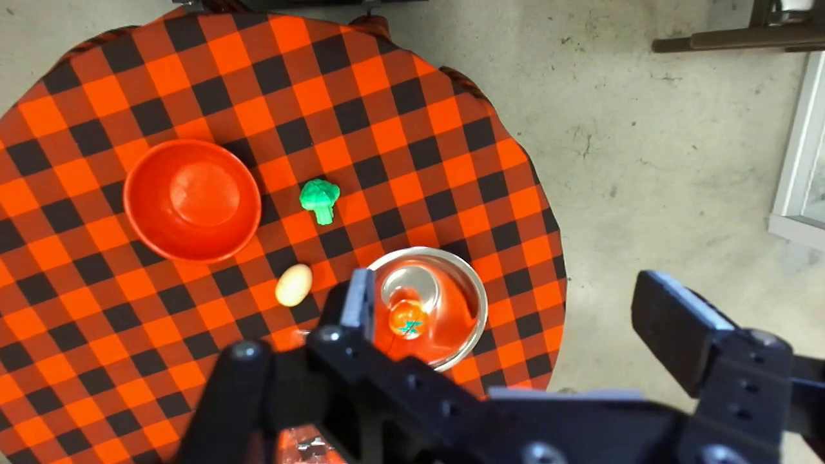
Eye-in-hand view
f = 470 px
Which would take fewer copies to span the length of a table: the bowl at (x=194, y=200) or the broccoli?
Answer:
the bowl
For a product photo, which of the bowl at (x=194, y=200) or the broccoli would fit in the smaller light tent?
Answer:
the broccoli
